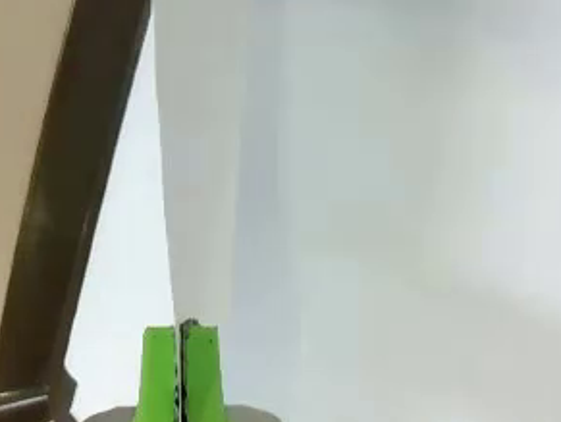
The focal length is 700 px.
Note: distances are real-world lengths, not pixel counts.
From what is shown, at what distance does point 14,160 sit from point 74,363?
0.393ft

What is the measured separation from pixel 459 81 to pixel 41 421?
0.280 m

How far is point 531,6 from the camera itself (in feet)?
0.644

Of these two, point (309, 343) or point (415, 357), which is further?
point (309, 343)

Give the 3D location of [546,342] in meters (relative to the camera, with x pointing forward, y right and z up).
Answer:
(0.200, 0.081, -0.040)

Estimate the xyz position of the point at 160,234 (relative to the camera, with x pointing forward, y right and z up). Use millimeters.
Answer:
(296, -51, -10)

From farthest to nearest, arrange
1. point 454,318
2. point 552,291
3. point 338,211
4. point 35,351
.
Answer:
point 35,351, point 338,211, point 454,318, point 552,291

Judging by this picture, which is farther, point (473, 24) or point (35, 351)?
point (35, 351)

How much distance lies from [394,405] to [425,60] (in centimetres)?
11.5

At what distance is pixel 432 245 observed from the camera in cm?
22.2

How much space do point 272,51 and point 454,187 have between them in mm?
87

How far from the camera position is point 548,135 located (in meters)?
0.197

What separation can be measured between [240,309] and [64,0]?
186 mm

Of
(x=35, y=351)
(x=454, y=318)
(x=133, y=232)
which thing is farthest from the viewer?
(x=35, y=351)

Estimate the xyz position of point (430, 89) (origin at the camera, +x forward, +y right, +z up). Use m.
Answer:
(0.219, 0.049, 0.038)

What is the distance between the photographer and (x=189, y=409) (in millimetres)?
118

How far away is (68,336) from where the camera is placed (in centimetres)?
34.0

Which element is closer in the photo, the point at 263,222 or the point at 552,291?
the point at 552,291

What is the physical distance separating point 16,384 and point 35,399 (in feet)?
0.045

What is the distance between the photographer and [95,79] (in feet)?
0.983

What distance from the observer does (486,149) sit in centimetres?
20.9

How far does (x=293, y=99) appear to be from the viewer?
25.0 centimetres

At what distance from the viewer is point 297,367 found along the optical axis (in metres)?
0.256
